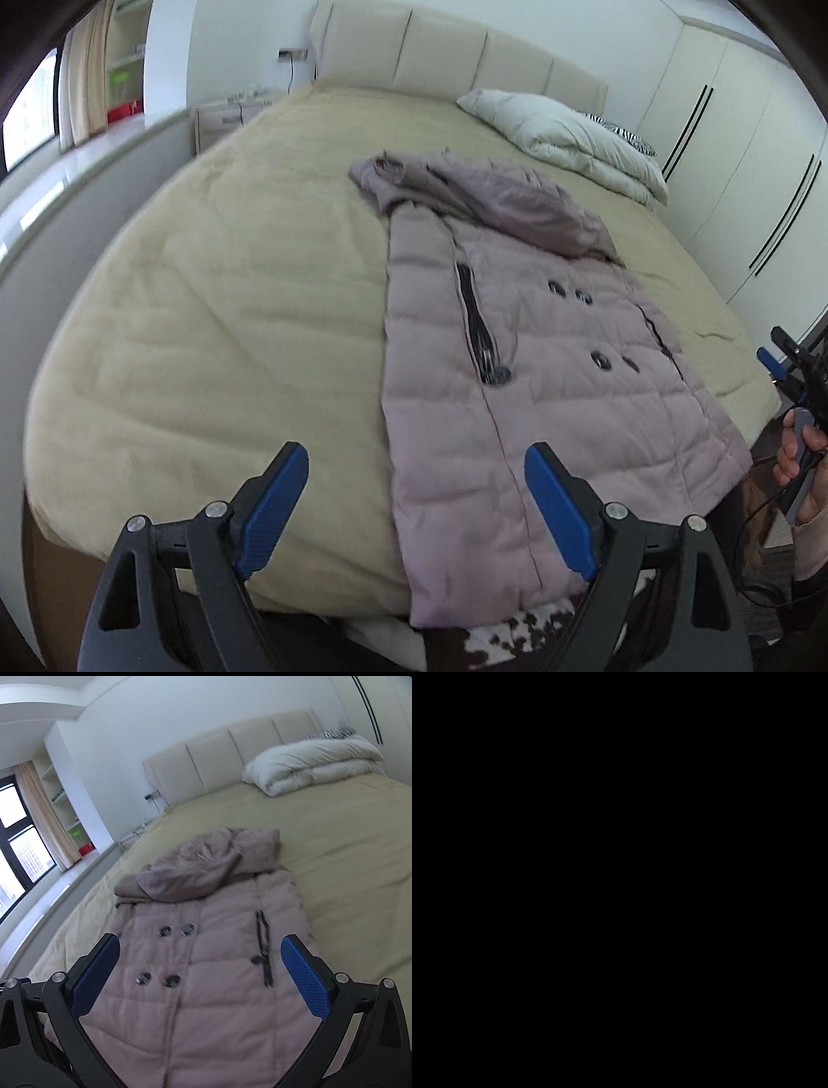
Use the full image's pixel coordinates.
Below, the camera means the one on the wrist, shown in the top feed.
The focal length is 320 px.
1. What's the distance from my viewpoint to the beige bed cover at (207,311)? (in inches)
9.2 in
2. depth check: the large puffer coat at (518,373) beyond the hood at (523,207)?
No
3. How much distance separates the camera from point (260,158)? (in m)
0.465 m
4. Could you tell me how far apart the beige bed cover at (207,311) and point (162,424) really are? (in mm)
110 mm
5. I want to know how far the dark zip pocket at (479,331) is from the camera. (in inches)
11.0 in
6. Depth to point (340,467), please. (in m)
0.195 m
